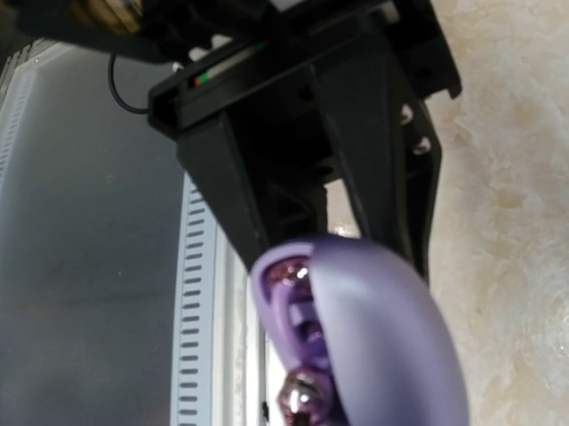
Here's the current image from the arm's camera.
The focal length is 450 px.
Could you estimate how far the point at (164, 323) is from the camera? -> Around 0.379 m
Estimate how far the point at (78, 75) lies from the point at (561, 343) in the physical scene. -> Around 0.646 m
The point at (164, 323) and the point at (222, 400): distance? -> Around 0.089 m
